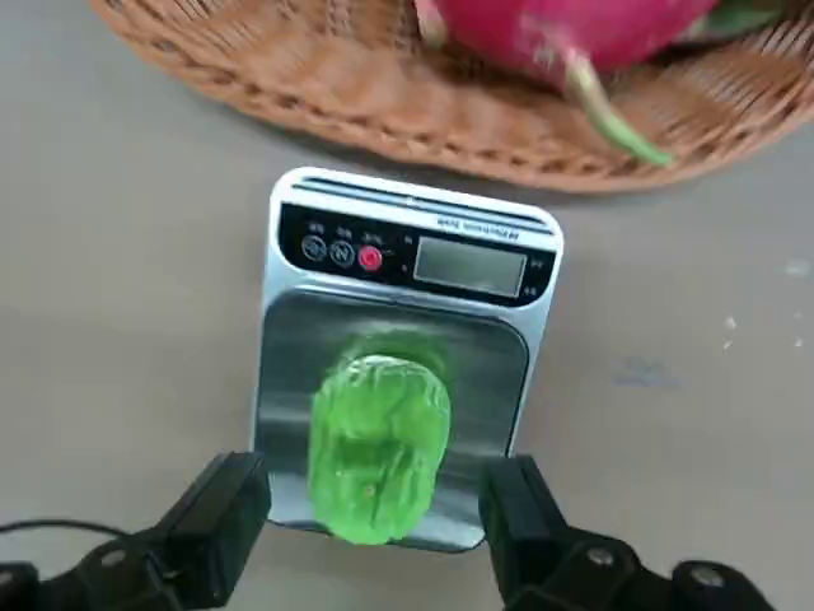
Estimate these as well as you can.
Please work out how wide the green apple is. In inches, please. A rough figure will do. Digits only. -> 2
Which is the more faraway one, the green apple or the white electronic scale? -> white electronic scale
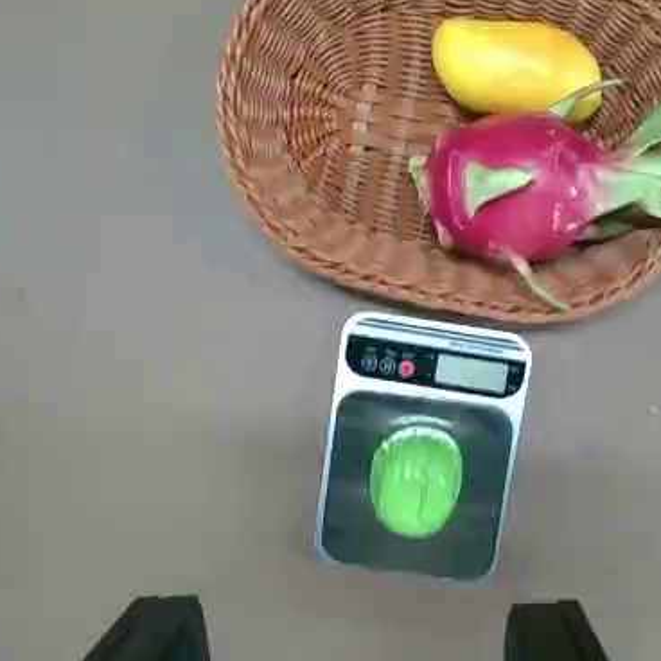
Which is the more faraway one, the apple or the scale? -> scale
